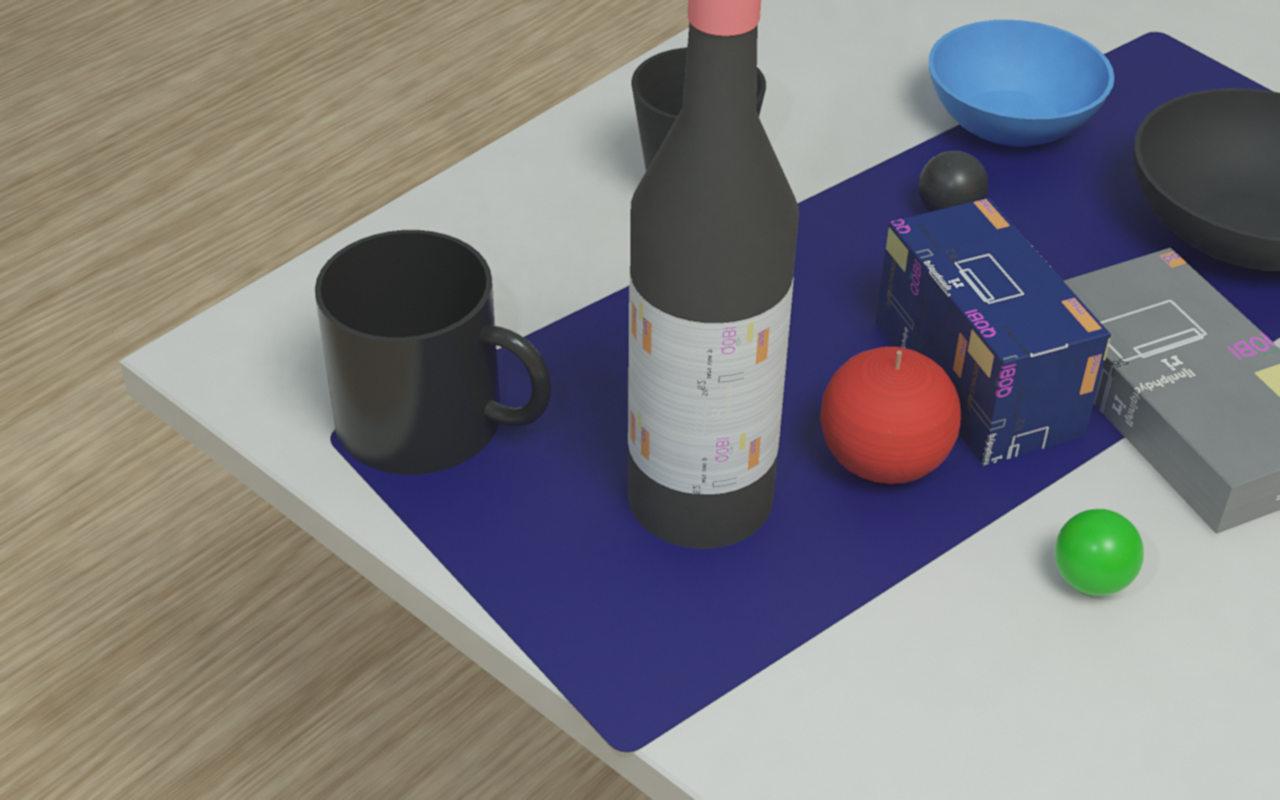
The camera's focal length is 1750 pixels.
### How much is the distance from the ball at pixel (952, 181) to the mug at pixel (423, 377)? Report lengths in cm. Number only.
36.9

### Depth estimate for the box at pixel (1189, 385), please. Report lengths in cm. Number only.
92.7

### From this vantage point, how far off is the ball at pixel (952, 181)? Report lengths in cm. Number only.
105.8

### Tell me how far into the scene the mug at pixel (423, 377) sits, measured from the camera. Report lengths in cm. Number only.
87.6

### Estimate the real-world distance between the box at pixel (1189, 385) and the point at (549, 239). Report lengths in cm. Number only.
38.7

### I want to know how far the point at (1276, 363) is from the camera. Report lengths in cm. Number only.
94.0

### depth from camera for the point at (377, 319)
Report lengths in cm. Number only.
95.4

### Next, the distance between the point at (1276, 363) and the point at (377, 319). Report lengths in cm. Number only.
48.6

